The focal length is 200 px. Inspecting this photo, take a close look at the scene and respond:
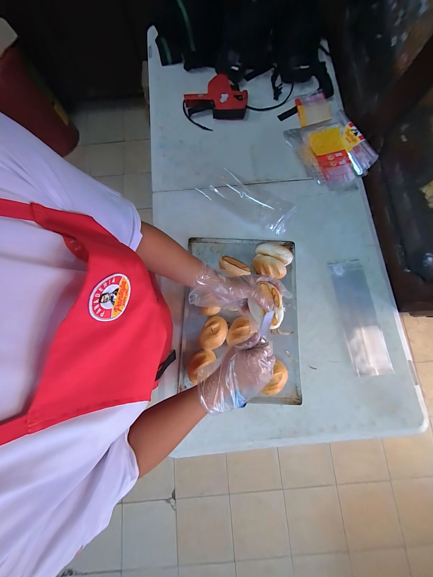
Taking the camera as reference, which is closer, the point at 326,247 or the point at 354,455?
the point at 326,247

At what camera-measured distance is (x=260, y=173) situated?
63.2 centimetres

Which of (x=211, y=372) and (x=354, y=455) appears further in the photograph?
(x=354, y=455)

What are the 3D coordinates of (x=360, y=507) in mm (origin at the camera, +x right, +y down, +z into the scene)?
(770, 1165, 1087)

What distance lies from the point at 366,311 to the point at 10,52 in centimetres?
211.5

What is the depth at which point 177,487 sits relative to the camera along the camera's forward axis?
3.528ft

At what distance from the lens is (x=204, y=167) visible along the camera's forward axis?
646 mm

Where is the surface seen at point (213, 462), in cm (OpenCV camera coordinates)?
(-1.5, 96.2, 112.3)

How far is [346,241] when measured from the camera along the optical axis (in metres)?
0.600

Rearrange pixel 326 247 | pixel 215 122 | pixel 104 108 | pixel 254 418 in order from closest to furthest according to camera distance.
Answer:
pixel 254 418 < pixel 326 247 < pixel 215 122 < pixel 104 108

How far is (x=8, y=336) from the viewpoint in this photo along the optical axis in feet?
0.494

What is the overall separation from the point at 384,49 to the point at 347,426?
112.9 cm

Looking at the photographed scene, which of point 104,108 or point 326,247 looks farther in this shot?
point 104,108

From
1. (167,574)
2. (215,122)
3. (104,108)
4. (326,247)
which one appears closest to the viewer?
(326,247)

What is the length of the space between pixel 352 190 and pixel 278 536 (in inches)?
66.07

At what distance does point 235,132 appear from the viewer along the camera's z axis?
0.677 m

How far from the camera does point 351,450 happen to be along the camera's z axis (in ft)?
3.655

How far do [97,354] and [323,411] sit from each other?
1.869ft

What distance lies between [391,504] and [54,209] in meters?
1.864

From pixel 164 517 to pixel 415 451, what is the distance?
1.429 metres

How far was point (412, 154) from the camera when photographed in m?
0.606

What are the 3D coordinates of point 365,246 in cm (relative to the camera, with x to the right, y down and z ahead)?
(44.9, -13.0, 59.2)

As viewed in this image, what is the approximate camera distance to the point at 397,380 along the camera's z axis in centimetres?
52.1
